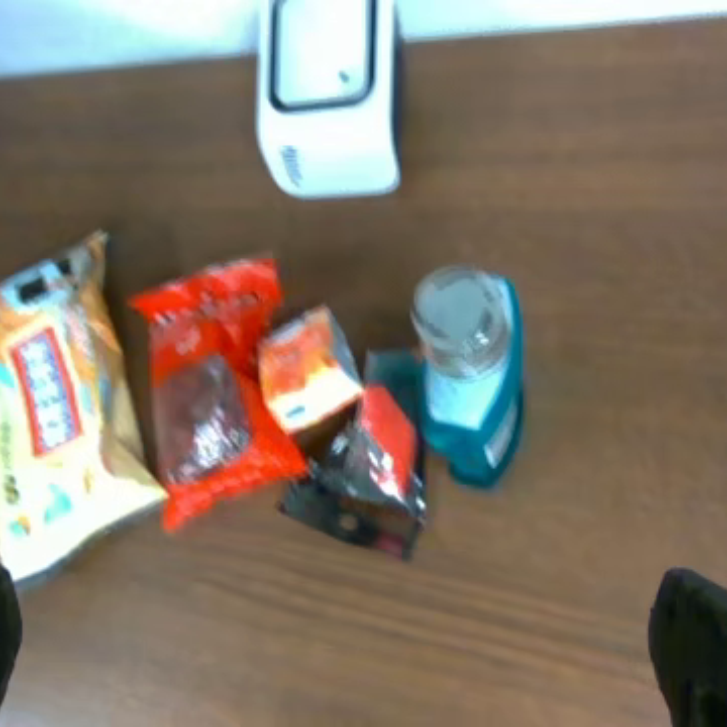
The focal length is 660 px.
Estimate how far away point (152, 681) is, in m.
0.390
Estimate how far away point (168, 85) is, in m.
0.565
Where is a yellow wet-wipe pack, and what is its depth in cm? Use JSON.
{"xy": [75, 483], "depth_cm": 42.0}
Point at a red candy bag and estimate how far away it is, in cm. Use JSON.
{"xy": [227, 453], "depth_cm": 38.0}
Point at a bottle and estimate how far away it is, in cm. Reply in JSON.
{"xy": [465, 299], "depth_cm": 22.7}
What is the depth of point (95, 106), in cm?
58.3
